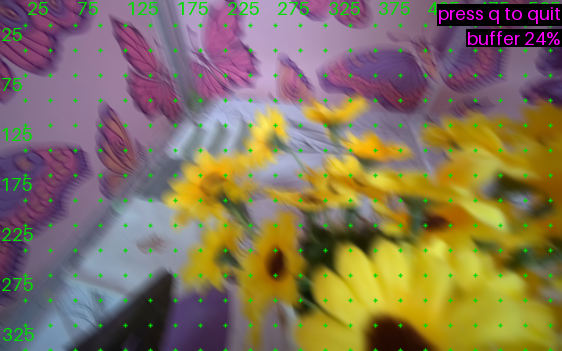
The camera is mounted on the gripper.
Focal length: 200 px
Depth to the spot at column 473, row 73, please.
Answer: approximately 343 mm
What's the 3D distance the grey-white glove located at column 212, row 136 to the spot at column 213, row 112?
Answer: approximately 94 mm
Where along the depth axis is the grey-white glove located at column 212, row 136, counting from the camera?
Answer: approximately 319 mm
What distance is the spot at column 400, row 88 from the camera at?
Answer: approximately 381 mm
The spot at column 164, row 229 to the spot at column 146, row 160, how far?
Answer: approximately 212 mm
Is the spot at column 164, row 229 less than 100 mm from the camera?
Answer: no
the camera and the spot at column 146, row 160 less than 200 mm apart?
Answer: no
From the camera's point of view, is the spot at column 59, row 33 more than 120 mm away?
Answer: yes
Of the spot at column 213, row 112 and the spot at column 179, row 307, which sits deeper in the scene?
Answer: the spot at column 213, row 112
